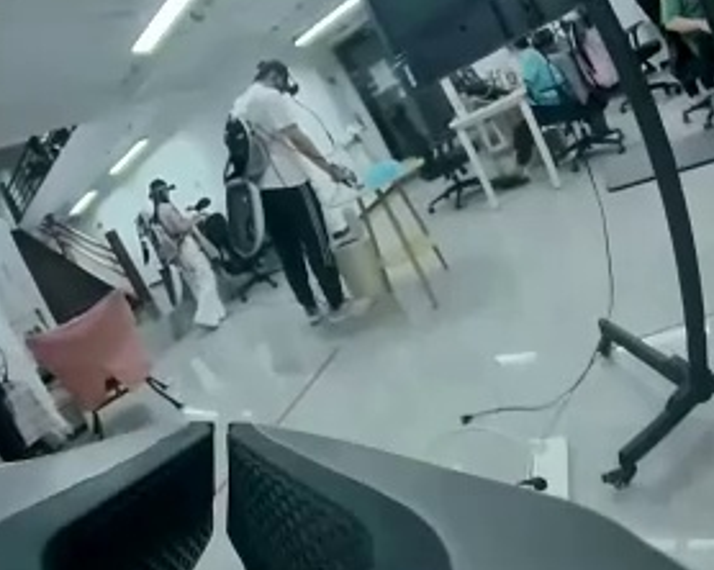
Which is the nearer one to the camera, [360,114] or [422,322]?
[422,322]

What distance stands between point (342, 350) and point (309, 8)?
4304 mm

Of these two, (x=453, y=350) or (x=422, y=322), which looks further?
(x=422, y=322)

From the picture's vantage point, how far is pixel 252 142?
2081mm

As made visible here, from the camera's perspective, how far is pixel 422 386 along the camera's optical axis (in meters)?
1.603

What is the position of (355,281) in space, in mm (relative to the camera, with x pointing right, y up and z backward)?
(-7, 24, -2609)

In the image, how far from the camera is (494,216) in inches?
118.57

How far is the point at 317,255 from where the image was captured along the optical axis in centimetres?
232.9

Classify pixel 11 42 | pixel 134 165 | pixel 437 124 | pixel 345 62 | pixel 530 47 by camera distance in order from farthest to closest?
pixel 437 124 → pixel 345 62 → pixel 134 165 → pixel 530 47 → pixel 11 42

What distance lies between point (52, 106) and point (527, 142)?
174.27 inches

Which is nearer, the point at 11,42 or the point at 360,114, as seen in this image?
the point at 11,42

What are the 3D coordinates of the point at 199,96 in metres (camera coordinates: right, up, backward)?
(-1.776, 2.250, -3.964)

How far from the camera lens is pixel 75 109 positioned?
9.536 feet

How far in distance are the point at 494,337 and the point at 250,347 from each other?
5.515ft

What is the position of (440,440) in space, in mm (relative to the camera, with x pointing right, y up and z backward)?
(284, -502, -1297)

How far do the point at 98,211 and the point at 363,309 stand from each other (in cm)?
397.5

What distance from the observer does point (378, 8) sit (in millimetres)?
967

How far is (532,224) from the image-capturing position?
8.349 feet

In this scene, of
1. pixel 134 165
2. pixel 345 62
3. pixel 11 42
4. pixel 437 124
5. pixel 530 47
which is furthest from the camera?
pixel 437 124

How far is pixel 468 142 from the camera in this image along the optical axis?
9.642 feet

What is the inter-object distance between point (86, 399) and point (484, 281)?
7.517 ft

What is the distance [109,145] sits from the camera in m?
3.826

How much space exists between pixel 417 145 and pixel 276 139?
2021mm
